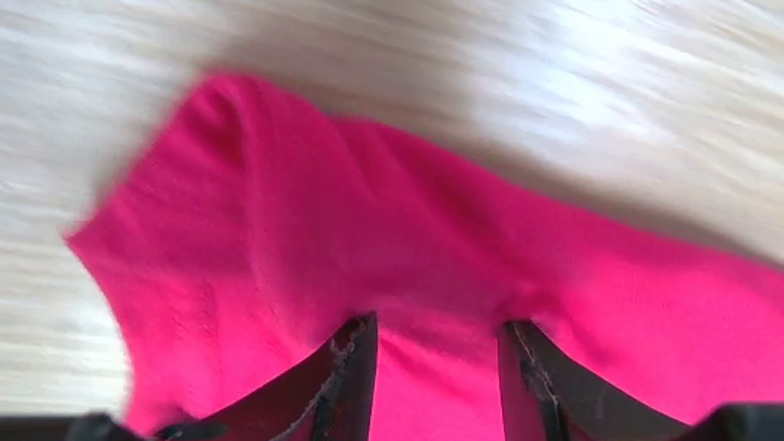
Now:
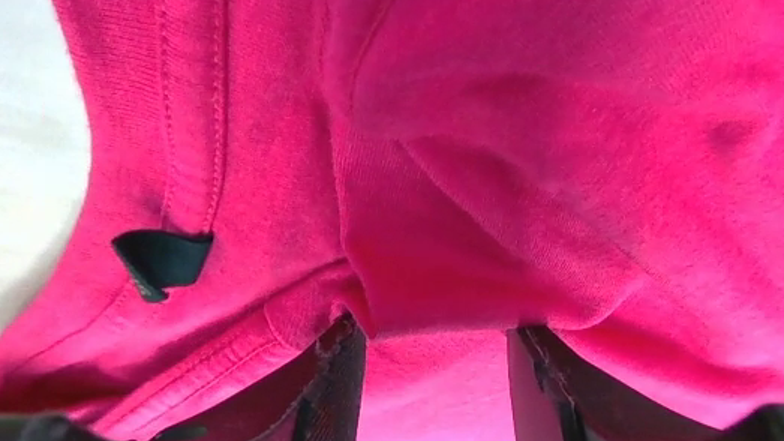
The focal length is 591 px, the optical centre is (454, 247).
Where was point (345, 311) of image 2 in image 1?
moved
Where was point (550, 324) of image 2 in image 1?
moved
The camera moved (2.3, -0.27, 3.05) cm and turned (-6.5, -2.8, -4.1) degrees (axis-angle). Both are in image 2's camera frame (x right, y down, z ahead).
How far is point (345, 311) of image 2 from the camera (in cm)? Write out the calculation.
Match in image 1: it moved, so can't triangulate
Estimated depth ≈ 13.4 cm
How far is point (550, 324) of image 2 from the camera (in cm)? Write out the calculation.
Match in image 1: it moved, so can't triangulate
Estimated depth ≈ 12.9 cm
